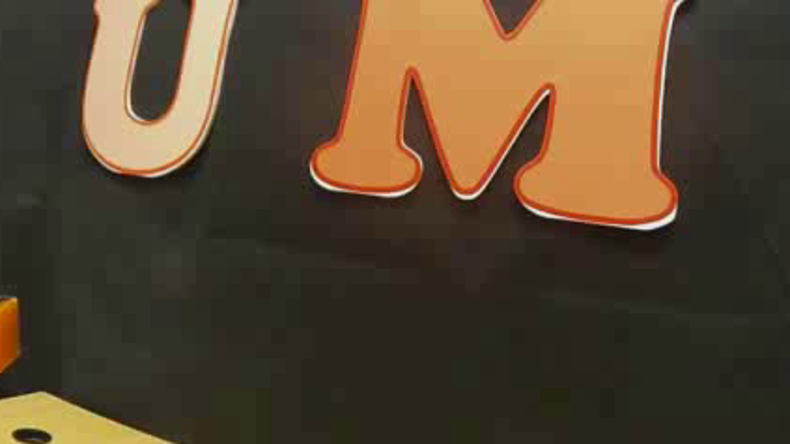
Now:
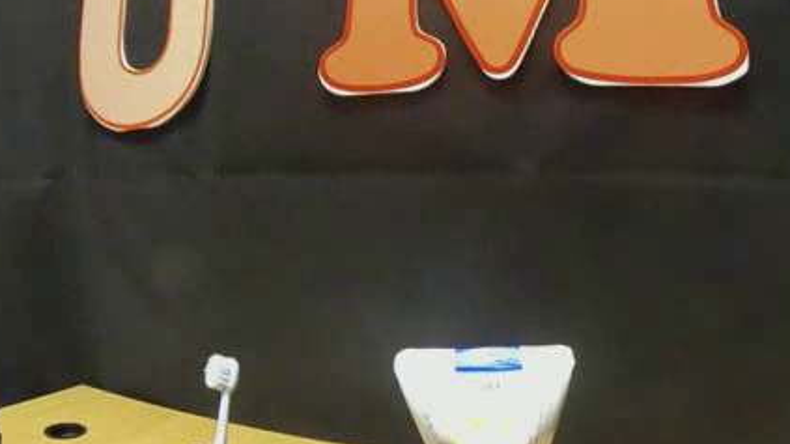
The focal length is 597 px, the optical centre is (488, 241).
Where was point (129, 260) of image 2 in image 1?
[111, 291]
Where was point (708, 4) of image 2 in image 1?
[651, 158]
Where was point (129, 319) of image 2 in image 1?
[101, 343]
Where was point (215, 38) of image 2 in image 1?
[219, 109]
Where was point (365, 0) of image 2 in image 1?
[359, 107]
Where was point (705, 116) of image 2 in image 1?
[631, 250]
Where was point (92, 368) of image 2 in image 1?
[62, 380]
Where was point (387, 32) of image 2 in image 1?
[375, 140]
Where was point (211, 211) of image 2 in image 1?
[194, 264]
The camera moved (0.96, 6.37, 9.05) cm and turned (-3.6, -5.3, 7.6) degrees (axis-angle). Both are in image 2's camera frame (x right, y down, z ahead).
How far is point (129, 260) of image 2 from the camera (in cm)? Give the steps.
Same point in image 1: (111, 291)
Lens distortion: too large to triangulate
Depth by eye ≈ 59.8 cm
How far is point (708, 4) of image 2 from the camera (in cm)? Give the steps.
Same point in image 1: (651, 158)
Lens distortion: too large to triangulate
Depth by eye ≈ 39.5 cm
